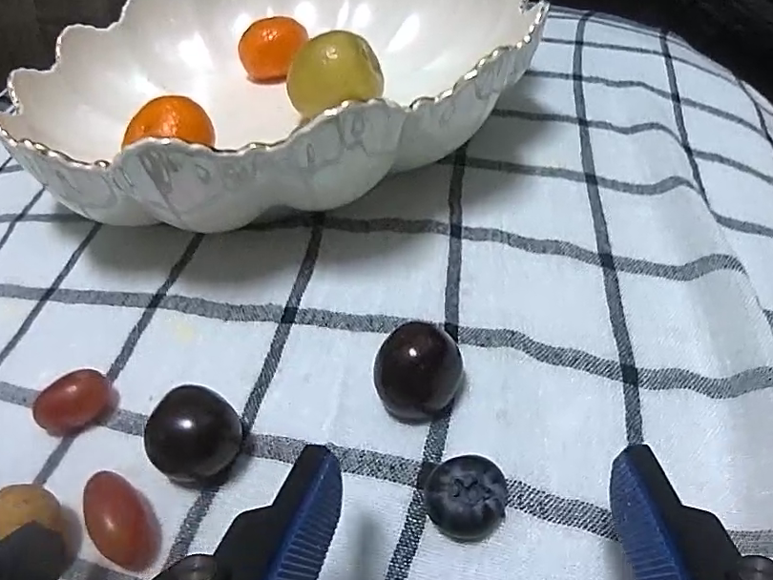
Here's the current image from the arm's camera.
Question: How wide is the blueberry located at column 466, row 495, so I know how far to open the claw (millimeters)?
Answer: 21 millimeters

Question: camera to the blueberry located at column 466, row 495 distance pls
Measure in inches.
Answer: 5.5 inches

